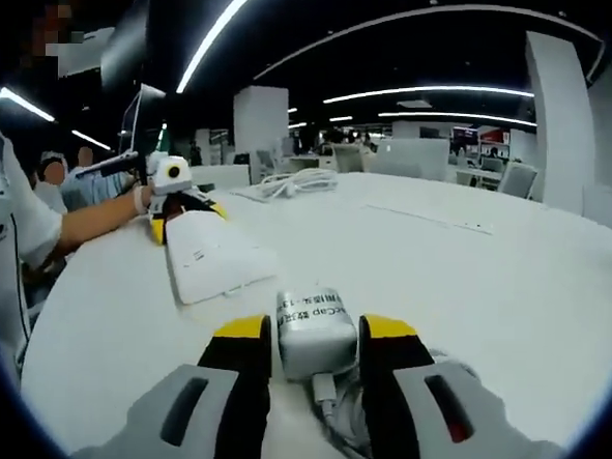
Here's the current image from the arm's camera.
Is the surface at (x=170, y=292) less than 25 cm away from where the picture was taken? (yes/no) Yes
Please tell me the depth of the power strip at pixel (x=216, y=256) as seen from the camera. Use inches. 6.9 in
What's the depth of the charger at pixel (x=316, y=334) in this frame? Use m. 0.087 m
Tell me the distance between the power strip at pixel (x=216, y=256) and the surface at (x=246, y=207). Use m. 0.301 m
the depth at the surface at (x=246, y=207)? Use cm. 46.3 cm
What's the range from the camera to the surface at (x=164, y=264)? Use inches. 8.7 in
